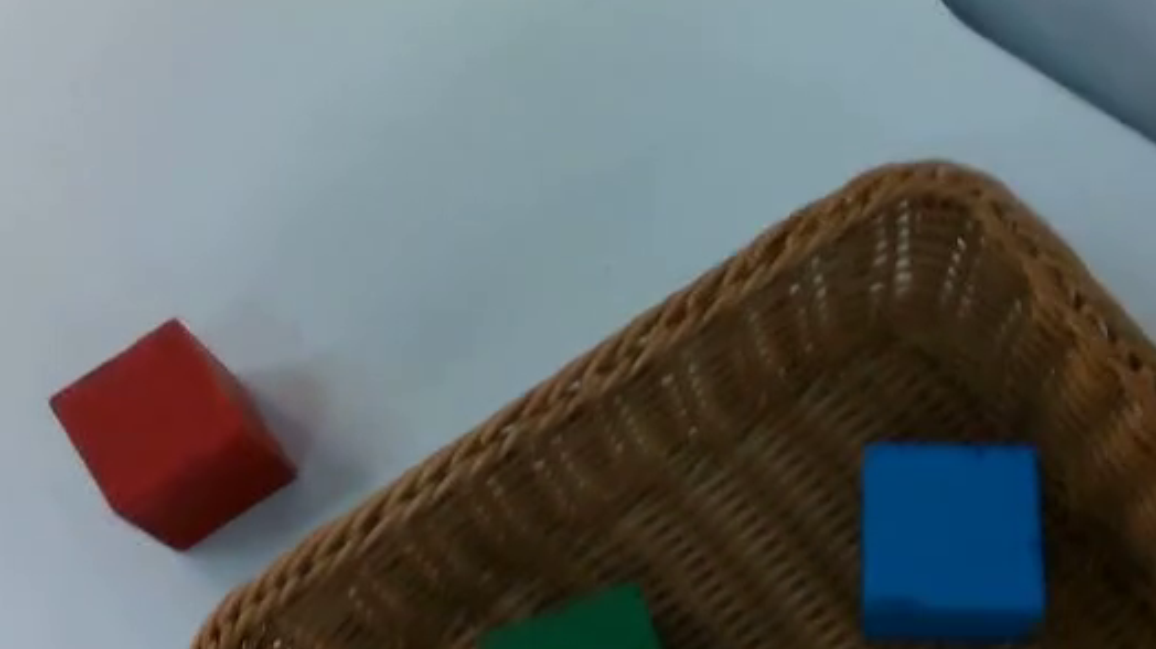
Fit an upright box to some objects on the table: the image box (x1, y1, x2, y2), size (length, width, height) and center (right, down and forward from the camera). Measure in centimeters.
- red cube: [51, 320, 296, 550], [5.3, 5.2, 5.0], [-13.0, 4.1, 46.1] cm

